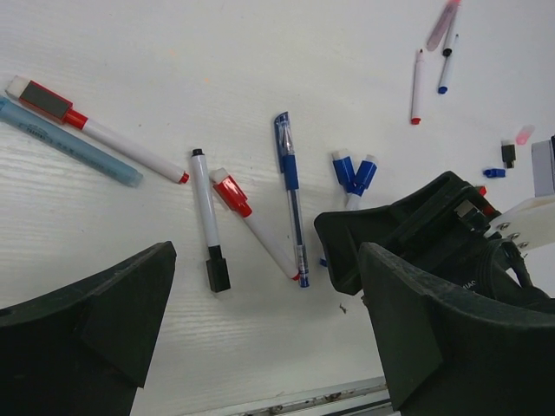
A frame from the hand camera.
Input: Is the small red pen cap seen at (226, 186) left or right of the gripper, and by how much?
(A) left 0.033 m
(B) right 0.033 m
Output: A
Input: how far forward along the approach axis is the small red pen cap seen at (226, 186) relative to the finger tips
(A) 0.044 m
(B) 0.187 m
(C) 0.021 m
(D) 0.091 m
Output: D
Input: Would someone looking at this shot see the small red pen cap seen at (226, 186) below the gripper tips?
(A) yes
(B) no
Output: B
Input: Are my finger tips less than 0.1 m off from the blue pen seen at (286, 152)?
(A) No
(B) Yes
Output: A
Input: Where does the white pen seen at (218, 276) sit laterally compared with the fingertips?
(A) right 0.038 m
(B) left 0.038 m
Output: B
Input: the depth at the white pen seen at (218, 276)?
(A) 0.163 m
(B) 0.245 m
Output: B
